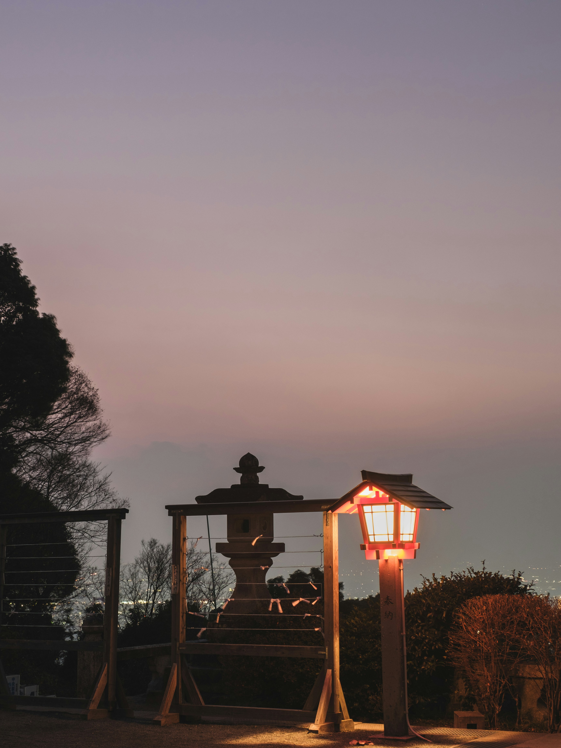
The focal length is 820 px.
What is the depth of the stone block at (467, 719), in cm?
854.7
